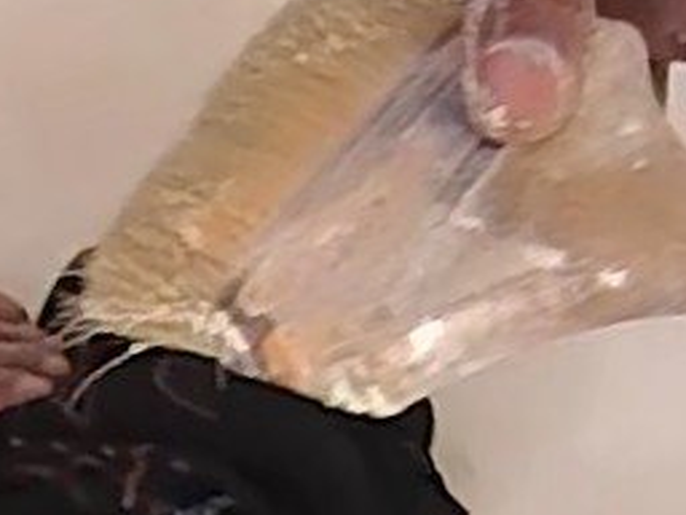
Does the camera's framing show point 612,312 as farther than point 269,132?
No

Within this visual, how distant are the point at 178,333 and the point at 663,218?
94 mm

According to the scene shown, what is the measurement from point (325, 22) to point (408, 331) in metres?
0.09

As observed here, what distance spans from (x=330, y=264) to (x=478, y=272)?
28 millimetres

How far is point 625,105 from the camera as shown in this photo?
27.8 cm

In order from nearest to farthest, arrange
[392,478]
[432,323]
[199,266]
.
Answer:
[432,323] < [199,266] < [392,478]

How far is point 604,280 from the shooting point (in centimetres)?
25.3

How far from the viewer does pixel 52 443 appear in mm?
392

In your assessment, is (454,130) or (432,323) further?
(454,130)

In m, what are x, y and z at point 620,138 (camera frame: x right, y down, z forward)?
(0.051, -0.022, 0.274)

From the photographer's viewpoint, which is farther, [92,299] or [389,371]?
[92,299]

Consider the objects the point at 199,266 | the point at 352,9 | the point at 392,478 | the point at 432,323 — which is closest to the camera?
the point at 432,323

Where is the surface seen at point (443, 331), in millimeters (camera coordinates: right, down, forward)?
(17, 13, 257)

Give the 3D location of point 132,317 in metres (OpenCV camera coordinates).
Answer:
(-0.040, 0.012, 0.290)

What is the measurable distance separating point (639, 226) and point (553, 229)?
0.02m

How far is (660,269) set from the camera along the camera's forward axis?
0.25 m

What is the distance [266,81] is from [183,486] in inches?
5.17

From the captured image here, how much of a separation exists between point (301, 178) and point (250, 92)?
2.9 centimetres

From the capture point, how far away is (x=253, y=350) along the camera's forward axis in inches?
10.78

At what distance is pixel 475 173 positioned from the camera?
0.28 meters

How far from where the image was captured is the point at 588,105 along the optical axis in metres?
0.28

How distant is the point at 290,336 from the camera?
0.879 feet

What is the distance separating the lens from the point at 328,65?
0.31 metres
